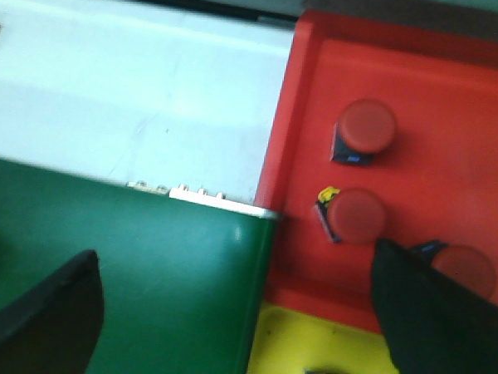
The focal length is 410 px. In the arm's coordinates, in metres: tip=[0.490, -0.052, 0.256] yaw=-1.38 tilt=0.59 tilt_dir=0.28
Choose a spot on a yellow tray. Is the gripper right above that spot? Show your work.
Yellow tray: at (318, 341)
Spot straight below the gripper: (256, 267)
Offset right in the image ~ 0.045 m
Offset up in the image ~ -0.058 m
Image right, in the arm's axes = (cos(yaw), sin(yaw)) = (cos(-1.38), sin(-1.38)) = (0.190, -0.982)
Image up, in the arm's axes = (-sin(yaw), cos(yaw)) = (0.982, 0.190)
Move = offset right * image right + offset up * image up = 0.045 * (0.190, -0.982) + (-0.058) * (0.982, 0.190) = (-0.048, -0.055) m
New position = tip + move = (0.490, -0.052) + (-0.048, -0.055) = (0.442, -0.107) m
Distance to move = sqrt((-0.048)**2 + (-0.055)**2) = 0.073 m
Lined up (within 0.02 m)? 0.073 >= 0.02, so no
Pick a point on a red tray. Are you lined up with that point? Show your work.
Red tray: at (434, 75)
Spot straight below the gripper: (256, 267)
Offset right in the image ~ 0.154 m
Offset up in the image ~ 0.155 m
Image right, in the arm's axes = (cos(yaw), sin(yaw)) = (cos(-1.38), sin(-1.38)) = (0.190, -0.982)
Image up, in the arm's axes = (-sin(yaw), cos(yaw)) = (0.982, 0.190)
Move = offset right * image right + offset up * image up = 0.154 * (0.190, -0.982) + 0.155 * (0.982, 0.190) = (0.181, -0.122) m
New position = tip + move = (0.490, -0.052) + (0.181, -0.122) = (0.671, -0.174) m
Distance to move = sqrt(0.181**2 + (-0.122)**2) = 0.218 m
Lined up (within 0.02 m)? 0.218 >= 0.02, so no
